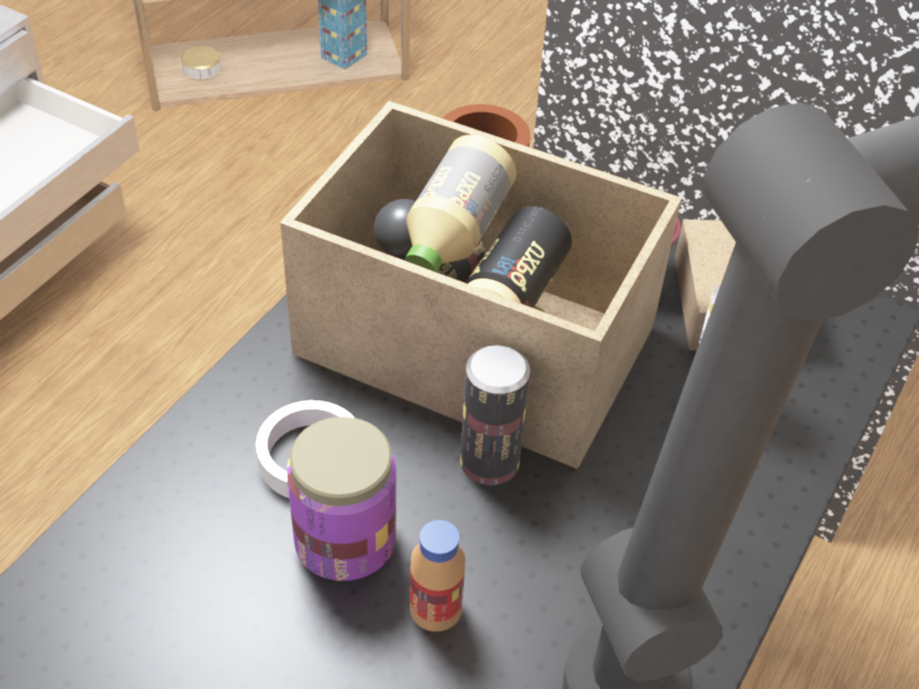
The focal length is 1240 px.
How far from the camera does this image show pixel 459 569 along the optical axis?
956 mm

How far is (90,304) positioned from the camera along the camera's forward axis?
222.5 centimetres

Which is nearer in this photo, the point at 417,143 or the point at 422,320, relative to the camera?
the point at 422,320

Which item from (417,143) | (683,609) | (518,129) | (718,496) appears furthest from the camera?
(518,129)

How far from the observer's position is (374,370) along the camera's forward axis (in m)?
1.161

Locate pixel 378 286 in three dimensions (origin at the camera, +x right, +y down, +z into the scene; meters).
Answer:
(-0.071, -0.050, 1.077)

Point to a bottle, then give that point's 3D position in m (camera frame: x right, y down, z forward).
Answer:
[459, 202], at (0.000, -0.125, 1.087)

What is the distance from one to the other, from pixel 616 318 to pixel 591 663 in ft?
0.913

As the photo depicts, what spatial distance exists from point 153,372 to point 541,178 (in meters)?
1.144

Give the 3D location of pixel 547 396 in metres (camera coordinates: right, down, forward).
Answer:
(0.076, 0.045, 1.073)

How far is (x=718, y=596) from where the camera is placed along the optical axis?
1.038 m

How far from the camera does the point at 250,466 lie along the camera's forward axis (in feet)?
3.644

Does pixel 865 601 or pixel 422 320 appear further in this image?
pixel 865 601

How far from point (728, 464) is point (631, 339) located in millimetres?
433

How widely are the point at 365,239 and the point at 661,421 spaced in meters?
0.347

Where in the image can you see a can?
(494, 414)

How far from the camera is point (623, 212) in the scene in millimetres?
1153

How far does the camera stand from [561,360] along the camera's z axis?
40.71 inches

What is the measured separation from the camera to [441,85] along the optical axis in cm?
271.3
